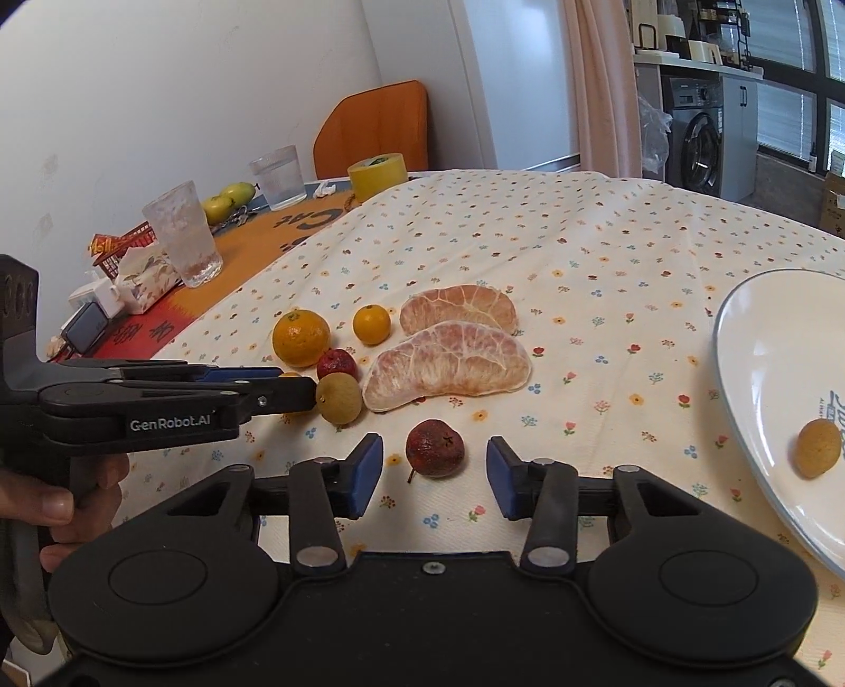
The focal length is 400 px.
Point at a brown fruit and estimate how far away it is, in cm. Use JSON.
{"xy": [432, 444], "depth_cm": 16.1}
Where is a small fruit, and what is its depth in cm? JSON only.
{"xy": [300, 332], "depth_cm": 23.7}
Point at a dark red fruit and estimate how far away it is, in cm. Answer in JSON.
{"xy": [336, 359], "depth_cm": 22.3}
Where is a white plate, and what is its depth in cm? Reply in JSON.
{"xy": [770, 325], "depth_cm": 16.0}
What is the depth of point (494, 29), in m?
0.711
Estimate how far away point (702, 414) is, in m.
0.156
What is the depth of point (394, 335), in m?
0.257
